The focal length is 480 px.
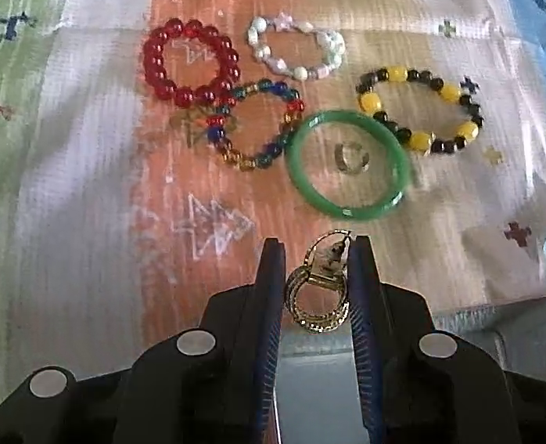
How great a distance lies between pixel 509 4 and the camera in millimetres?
376

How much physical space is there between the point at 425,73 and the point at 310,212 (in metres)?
0.141

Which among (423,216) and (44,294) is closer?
(44,294)

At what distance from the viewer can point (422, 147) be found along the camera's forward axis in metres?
0.297

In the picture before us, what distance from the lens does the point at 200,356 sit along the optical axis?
0.268 ft

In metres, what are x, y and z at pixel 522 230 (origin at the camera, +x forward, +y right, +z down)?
(0.285, 0.161, 0.010)

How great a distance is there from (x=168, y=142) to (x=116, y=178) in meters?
0.039

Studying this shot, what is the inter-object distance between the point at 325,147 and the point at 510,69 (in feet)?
0.611

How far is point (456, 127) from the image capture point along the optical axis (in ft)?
1.023

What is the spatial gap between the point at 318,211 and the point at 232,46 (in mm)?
133

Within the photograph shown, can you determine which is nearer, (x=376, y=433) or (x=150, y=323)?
(x=376, y=433)

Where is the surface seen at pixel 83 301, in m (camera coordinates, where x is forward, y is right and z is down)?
(0.228, -0.095, 0.042)

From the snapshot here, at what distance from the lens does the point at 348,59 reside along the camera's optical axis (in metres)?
0.324

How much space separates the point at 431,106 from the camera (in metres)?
0.316

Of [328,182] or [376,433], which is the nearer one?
[376,433]

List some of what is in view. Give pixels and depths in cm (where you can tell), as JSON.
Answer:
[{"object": "green bangle", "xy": [350, 173]}, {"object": "red bracelet", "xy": [190, 71]}, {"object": "striped cloth", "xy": [9, 122], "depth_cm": 26.1}, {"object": "yellow-and-black bracelet", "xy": [421, 110]}]

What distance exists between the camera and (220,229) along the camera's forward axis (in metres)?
0.259

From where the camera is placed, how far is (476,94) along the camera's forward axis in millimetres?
326
